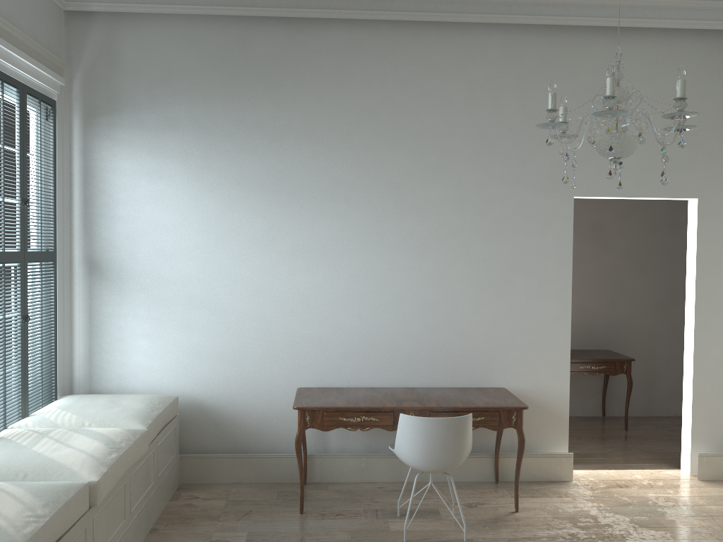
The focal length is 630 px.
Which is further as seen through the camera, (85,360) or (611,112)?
(85,360)

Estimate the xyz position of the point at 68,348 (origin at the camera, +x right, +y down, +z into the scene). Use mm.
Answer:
(-1997, 532, 4272)

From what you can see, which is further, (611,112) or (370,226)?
(370,226)

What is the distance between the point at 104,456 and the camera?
9.57ft

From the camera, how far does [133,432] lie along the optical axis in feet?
10.8

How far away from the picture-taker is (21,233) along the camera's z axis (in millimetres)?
3572

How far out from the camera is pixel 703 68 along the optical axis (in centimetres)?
444

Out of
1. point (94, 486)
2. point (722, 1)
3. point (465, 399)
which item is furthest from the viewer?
point (722, 1)

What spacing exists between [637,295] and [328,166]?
3570 mm

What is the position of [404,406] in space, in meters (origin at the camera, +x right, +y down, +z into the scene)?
(0.26, 0.82, 3.80)

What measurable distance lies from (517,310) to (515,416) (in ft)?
2.88

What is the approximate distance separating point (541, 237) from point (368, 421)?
1806 mm

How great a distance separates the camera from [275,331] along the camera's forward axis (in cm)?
436

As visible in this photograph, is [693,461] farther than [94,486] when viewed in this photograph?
Yes

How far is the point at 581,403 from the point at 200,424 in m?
3.74

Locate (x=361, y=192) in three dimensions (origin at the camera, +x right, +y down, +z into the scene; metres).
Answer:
(0.00, -0.55, 4.36)

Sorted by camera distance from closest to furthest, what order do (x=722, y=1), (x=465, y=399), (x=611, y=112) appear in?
(x=611, y=112) < (x=465, y=399) < (x=722, y=1)

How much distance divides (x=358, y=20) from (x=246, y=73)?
85 cm

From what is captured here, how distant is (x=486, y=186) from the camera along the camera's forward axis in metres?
4.40

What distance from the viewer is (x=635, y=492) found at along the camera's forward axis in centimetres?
421

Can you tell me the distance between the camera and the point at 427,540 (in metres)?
3.47

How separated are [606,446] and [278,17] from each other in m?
4.22

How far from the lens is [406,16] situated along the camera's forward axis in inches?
167
